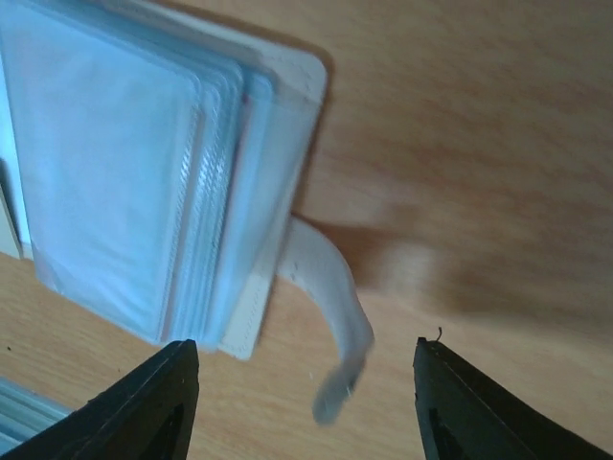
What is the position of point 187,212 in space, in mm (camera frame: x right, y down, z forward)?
(-32, -4, 104)

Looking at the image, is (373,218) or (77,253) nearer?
(373,218)

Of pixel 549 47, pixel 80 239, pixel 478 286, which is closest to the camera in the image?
pixel 549 47

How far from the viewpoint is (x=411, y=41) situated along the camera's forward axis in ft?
0.249

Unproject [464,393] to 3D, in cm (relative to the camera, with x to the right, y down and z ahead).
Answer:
(3.0, 3.1, 7.0)

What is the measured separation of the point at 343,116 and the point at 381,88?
0.011 meters

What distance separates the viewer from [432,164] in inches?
3.39

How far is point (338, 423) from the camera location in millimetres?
144

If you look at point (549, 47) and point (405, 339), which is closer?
point (549, 47)

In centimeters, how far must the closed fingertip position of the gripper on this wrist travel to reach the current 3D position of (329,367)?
3.9

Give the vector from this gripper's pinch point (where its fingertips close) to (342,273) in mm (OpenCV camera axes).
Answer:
(10, -21, 6)

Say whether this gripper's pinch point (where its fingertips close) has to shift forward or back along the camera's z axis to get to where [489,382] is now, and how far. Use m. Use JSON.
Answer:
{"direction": "back", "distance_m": 0.025}

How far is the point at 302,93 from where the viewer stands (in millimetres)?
87

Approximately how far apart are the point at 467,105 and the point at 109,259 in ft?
0.369

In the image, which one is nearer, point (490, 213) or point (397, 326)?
point (490, 213)

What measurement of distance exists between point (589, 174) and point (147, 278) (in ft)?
0.395

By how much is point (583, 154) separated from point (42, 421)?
0.318m

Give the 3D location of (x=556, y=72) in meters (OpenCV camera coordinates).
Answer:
(0.048, -0.029, 0.071)

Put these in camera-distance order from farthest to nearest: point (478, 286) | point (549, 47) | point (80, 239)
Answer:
1. point (80, 239)
2. point (478, 286)
3. point (549, 47)

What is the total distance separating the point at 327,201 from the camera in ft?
0.328

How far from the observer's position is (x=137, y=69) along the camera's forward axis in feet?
0.283

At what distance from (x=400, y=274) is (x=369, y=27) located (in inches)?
2.42

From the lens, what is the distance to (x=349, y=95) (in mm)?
85

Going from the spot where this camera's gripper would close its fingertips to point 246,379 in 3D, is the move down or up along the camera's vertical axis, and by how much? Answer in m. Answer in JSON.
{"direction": "down", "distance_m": 0.027}

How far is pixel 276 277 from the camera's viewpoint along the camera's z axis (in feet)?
0.388

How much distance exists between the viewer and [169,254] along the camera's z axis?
113 millimetres

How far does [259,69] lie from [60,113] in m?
0.057
